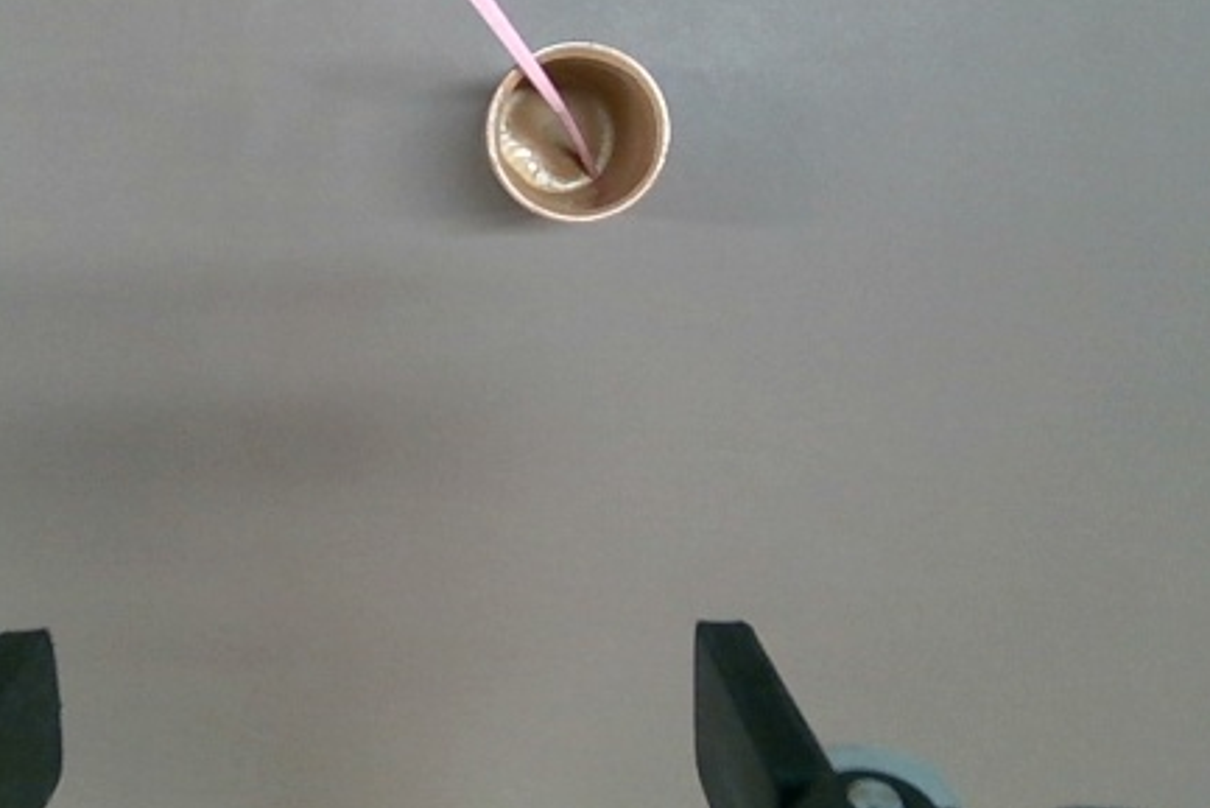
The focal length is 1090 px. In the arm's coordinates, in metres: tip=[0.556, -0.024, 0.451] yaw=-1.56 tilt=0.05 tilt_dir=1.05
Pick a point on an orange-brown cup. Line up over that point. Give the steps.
Orange-brown cup: pixel (610, 163)
Where the gripper would land: (455, 281)
Offset right in the picture ≈ 0.084 m
Offset up in the picture ≈ 0.066 m
Picture right, in the arm's axes = (cos(yaw), sin(yaw)) = (cos(-1.56), sin(-1.56)) = (0.011, -1.000)
Picture up, in the arm's axes = (-sin(yaw), cos(yaw)) = (1.000, 0.011)
Move = offset right * picture right + offset up * picture up = 0.084 * (0.011, -1.000) + 0.066 * (1.000, 0.011) = (0.067, -0.083) m
Target = tip + move = (0.556, -0.024) + (0.067, -0.083) = (0.623, -0.107) m
Distance to move = sqrt(0.067^2 + (-0.083)^2) = 0.107 m
Lined up to begin with (within 0.02 m)? 0.107 >= 0.02, so no
